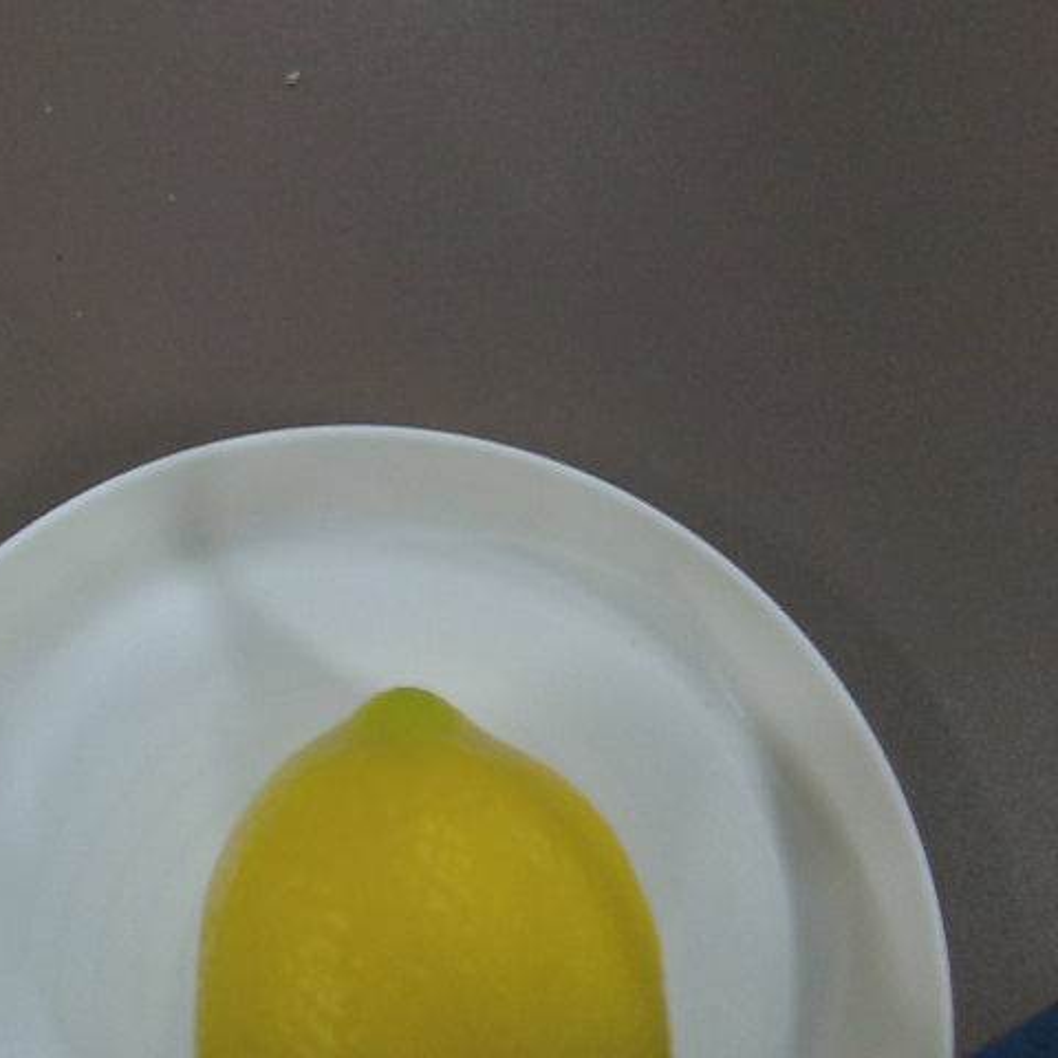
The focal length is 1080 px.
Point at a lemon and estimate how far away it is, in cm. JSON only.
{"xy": [430, 904], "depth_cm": 12.8}
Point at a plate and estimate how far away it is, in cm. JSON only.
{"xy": [91, 664], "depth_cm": 17.6}
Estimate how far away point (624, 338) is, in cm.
19.6
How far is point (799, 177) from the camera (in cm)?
20.0
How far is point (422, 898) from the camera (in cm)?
12.8
